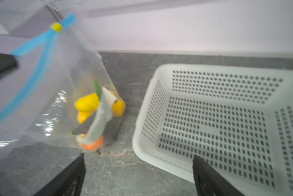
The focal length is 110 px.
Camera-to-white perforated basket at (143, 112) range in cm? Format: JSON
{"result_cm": 29.7}
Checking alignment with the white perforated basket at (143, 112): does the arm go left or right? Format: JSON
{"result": "right"}
